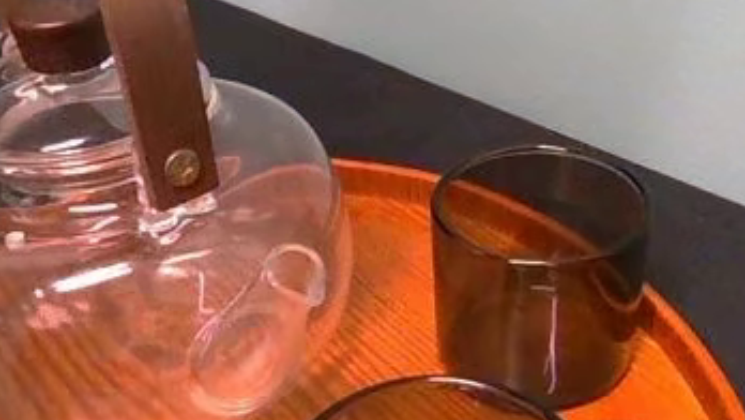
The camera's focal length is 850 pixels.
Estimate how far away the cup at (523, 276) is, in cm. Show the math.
Actual size ~ 6.3 cm
Endpoints: (435, 276), (643, 276)
Apparent size = 643 - 435 = 208 px
Depth = focal length * actual size / apparent size = 850 * 6.3 / 208 = 25.7 cm
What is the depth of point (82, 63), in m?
0.237
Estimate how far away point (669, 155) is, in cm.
40.1
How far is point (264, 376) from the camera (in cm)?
23.8
